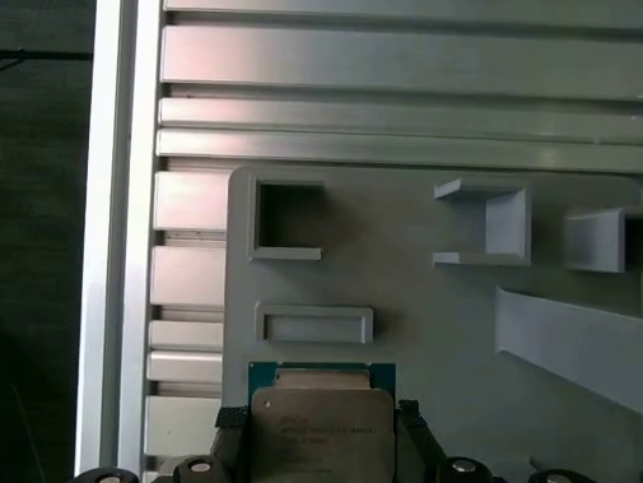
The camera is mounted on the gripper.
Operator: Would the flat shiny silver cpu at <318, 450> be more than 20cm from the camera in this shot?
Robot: no
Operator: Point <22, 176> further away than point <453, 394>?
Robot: yes
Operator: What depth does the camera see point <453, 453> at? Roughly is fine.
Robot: about 27cm
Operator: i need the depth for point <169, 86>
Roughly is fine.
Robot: about 27cm
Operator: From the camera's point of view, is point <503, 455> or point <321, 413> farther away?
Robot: point <503, 455>
